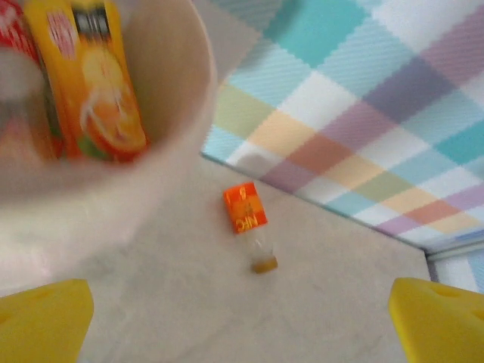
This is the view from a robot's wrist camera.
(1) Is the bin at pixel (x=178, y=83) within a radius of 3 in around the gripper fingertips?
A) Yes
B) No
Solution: B
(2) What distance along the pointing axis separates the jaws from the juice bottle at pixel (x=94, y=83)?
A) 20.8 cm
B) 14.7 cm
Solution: B
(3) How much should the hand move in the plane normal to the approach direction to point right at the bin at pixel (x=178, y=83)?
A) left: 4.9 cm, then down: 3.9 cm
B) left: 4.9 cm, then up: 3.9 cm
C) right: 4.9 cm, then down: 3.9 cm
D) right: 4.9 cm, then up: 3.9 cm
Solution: B
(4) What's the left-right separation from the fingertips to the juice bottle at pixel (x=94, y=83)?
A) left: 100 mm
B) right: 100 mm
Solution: A
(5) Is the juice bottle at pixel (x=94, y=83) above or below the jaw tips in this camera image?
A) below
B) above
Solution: B
